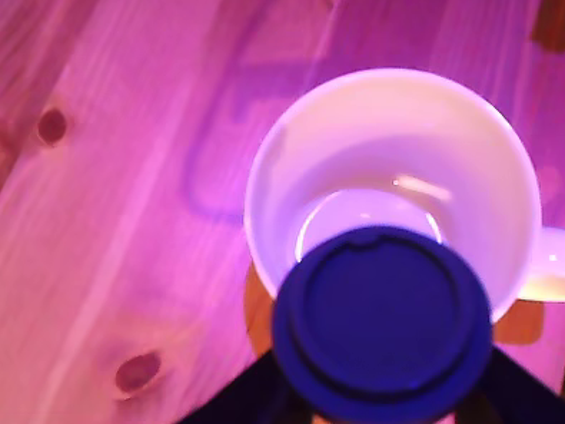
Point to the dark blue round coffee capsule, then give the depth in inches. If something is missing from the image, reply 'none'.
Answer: [382, 327], 3 inches
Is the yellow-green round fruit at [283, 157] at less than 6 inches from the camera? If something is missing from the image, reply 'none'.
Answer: none
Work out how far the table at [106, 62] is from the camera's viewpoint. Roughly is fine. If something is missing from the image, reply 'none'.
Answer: About 11 inches.
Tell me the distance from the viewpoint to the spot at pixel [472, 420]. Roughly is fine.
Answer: About 4 inches.
